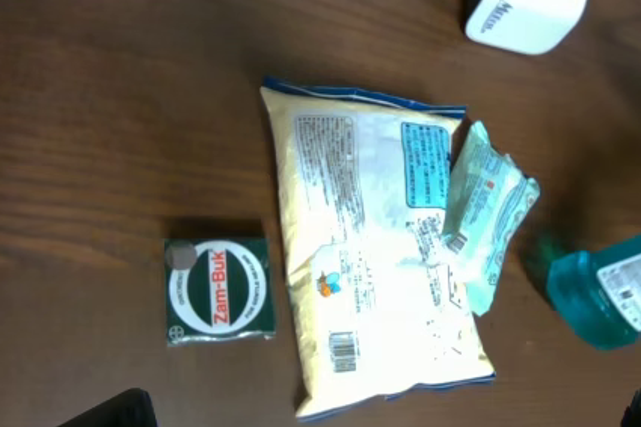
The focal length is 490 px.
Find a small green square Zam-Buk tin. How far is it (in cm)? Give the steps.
Pixel: (216, 267)
Edge pixels: (167, 292), (271, 290)
Size in the image = √((271 - 167)² + (292 - 290)²) = 104 px
Real size ≈ 5.9 cm
Depth = focal length × real size / size in the image = 490 × 5.9 / 104 = 27.8 cm
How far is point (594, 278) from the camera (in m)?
0.342
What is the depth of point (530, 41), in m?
0.417
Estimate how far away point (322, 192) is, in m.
0.300
